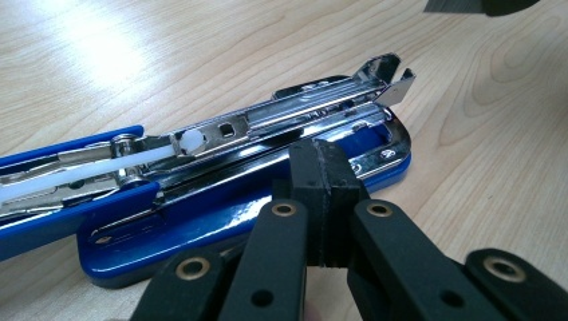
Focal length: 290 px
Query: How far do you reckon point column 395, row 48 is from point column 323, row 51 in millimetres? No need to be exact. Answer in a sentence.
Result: From point column 395, row 48 to point column 323, row 51 it is 49 mm.
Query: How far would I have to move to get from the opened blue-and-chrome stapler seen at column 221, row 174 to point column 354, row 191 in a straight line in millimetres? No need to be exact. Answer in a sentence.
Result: distance from the opened blue-and-chrome stapler seen at column 221, row 174 to point column 354, row 191 is roughly 49 mm
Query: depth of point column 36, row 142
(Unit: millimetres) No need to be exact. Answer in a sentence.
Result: Measured from the camera, point column 36, row 142 is 124 mm away.
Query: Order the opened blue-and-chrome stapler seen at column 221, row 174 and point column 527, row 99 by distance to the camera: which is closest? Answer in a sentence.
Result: In the comparison between the opened blue-and-chrome stapler seen at column 221, row 174 and point column 527, row 99, the closer to the camera is the opened blue-and-chrome stapler seen at column 221, row 174.
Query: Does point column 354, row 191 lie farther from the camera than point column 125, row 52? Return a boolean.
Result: false
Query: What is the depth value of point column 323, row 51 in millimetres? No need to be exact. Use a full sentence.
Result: The camera's distance to point column 323, row 51 comes out to 179 mm.
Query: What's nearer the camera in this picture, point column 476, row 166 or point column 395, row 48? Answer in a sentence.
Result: Depth-wise, of point column 476, row 166 and point column 395, row 48, the nearer is point column 476, row 166.
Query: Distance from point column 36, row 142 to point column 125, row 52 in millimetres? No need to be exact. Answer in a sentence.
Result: The distance separating point column 125, row 52 and point column 36, row 142 is roughly 66 mm.
